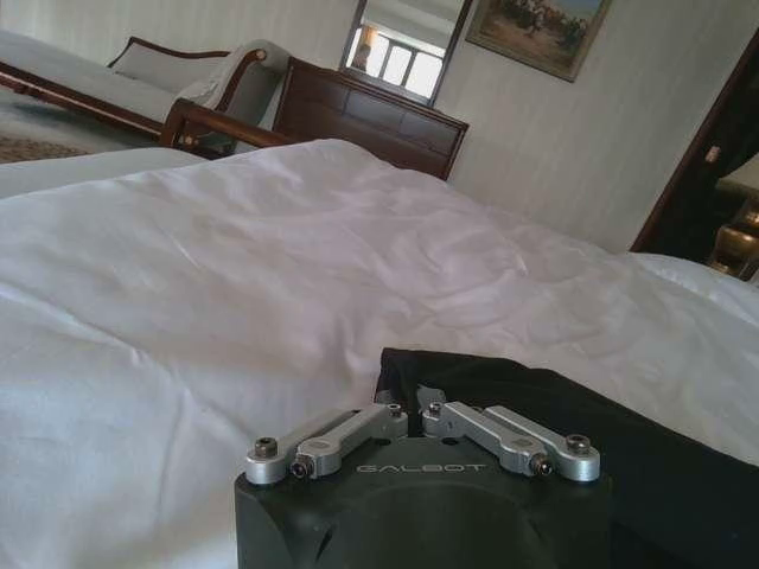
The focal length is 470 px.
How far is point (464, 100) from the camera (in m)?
3.276
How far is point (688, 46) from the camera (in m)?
3.099
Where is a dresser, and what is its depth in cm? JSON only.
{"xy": [325, 103], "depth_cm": 287.6}
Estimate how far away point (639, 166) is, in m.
3.370
